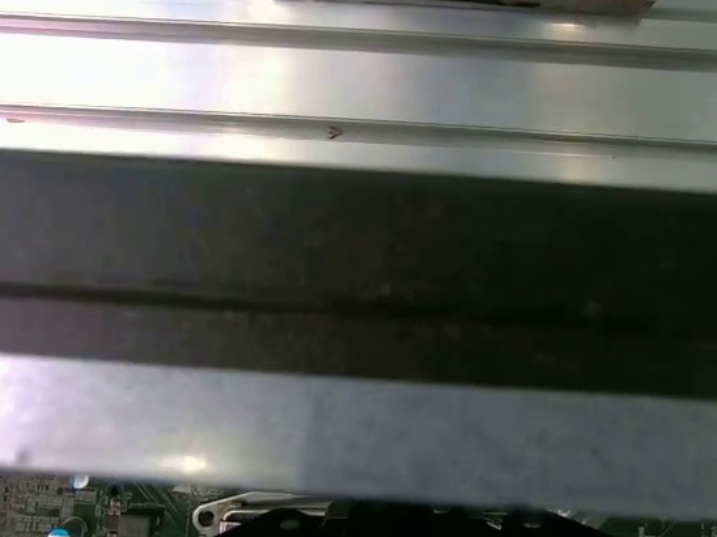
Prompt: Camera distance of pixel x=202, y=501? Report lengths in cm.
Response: Approximately 17.1 cm

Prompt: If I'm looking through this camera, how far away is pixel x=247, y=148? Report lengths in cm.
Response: Approximately 21.7 cm

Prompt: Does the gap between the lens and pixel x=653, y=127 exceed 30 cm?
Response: No

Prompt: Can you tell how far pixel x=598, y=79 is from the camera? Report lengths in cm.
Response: Approximately 21.8 cm

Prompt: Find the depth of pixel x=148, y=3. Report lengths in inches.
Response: Approximately 8.8 in

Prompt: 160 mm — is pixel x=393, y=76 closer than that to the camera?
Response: No

